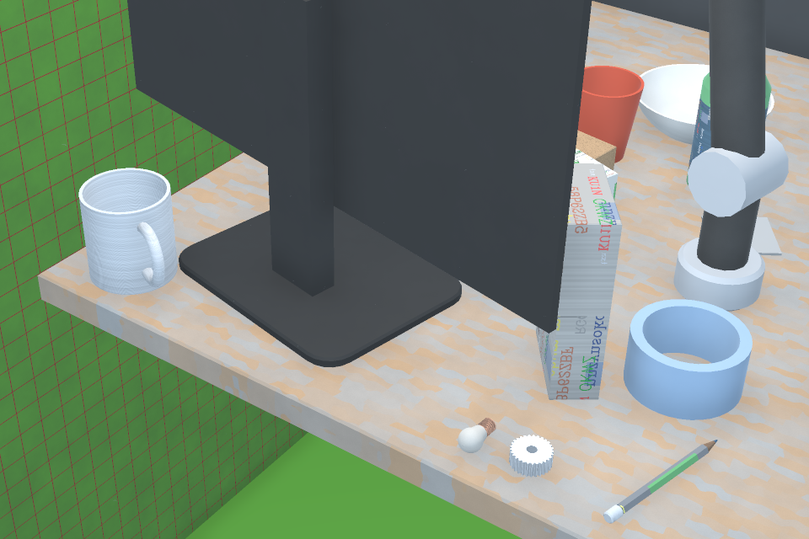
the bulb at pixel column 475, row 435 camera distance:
3.2 feet
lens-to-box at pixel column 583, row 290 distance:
3.2 feet
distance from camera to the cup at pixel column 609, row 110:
4.3 feet
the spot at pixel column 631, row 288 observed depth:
3.8 feet
